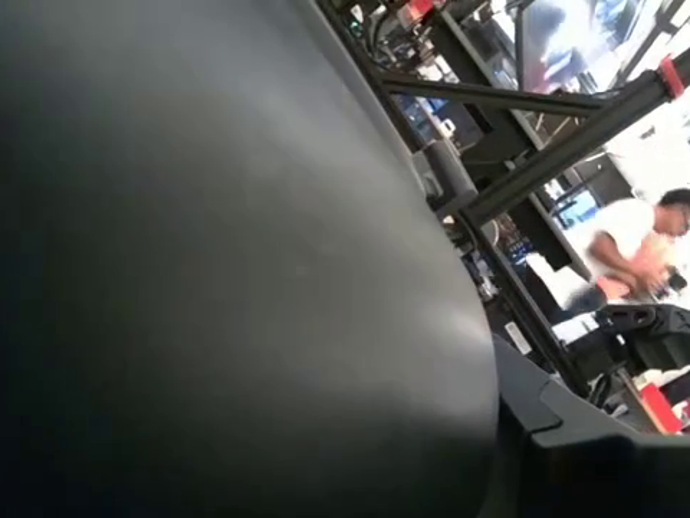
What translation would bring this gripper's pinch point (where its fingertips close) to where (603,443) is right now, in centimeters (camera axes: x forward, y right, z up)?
(-6.8, 0.2, 0.4)

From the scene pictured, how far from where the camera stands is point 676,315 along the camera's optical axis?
0.52 meters

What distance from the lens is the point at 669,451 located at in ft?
0.11

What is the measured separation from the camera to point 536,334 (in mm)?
583

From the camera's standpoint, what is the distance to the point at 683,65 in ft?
1.67

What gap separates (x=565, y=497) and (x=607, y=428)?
0.052ft

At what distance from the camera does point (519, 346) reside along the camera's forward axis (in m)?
0.59

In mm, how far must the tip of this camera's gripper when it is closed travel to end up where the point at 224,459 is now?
78

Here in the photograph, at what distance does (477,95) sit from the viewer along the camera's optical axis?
60.9 cm

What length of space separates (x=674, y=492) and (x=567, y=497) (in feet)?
0.04

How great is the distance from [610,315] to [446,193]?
50.9 cm

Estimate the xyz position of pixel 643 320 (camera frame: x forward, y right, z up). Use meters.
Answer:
(0.546, 0.374, -0.077)

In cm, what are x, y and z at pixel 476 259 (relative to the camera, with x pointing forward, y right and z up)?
(61.8, 17.9, -0.1)

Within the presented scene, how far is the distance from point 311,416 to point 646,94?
0.64m

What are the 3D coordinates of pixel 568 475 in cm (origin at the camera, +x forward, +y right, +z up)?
(4.4, 2.2, -2.2)

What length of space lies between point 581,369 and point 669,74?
373mm

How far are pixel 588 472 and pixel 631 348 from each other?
0.62 meters

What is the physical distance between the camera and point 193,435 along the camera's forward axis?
0.04 metres

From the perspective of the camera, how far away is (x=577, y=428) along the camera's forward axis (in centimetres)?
5.7

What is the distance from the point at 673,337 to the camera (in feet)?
1.71
